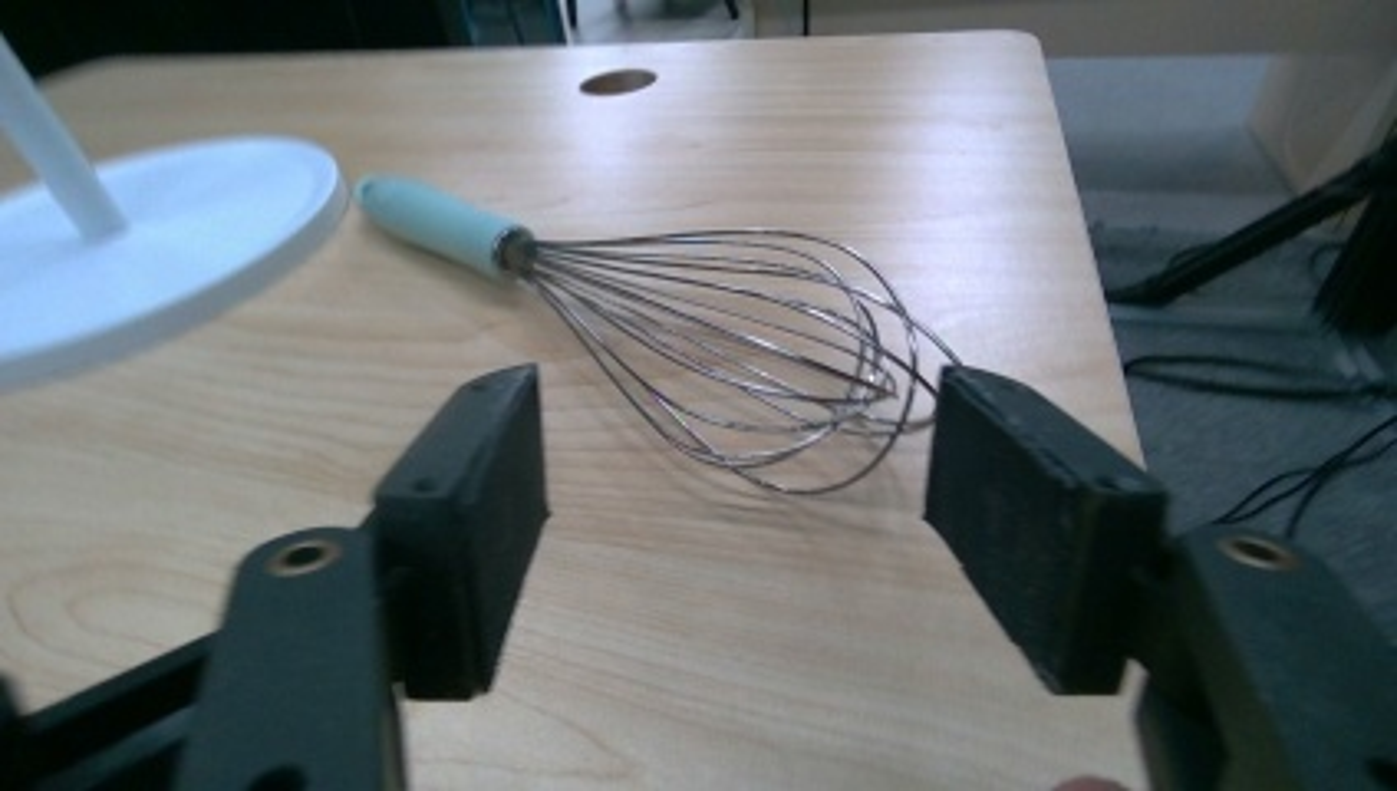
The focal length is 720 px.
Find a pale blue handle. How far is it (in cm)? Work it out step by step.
Position in the image: (433, 222)
Endpoints: (423, 250), (446, 192)
Size in pixels = √((446 − 423)² + (250 − 192)²) = 62 px
Actual size ≈ 2.5 cm
Distance = focal length × actual size ÷ size in pixels = 720 × 2.5 ÷ 62 = 29.0 cm
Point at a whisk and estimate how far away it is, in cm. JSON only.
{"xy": [742, 354], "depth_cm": 22.7}
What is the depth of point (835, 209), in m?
0.29
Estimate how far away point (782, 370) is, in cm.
21.8
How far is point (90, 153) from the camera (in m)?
0.47
